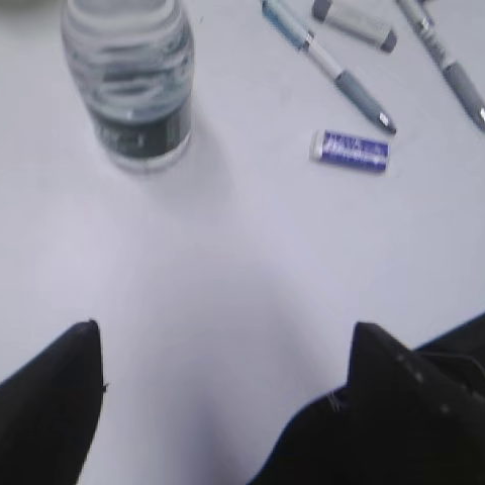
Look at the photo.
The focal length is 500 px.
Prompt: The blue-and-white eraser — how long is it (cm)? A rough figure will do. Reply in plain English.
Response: The longest measurement of the blue-and-white eraser is around 5 cm.

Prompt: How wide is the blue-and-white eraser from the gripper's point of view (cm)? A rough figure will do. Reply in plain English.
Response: The blue-and-white eraser is approximately 2 cm in width.

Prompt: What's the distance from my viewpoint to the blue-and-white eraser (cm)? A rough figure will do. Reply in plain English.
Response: From the lens, the blue-and-white eraser is about 32 cm away.

